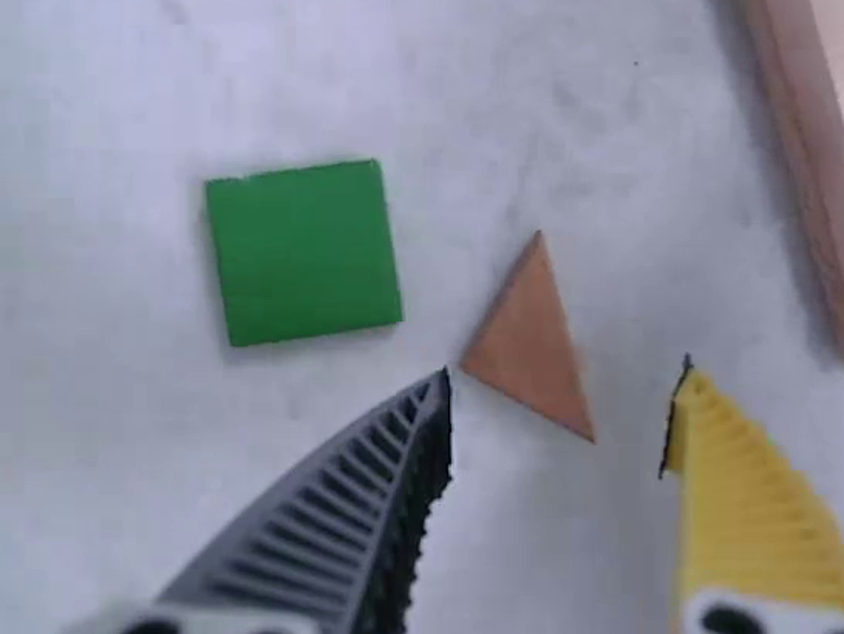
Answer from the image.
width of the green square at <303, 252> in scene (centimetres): 3.5
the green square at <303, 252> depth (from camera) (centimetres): 14.0
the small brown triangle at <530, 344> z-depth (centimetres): 14.8
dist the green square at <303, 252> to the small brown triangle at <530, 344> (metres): 0.051
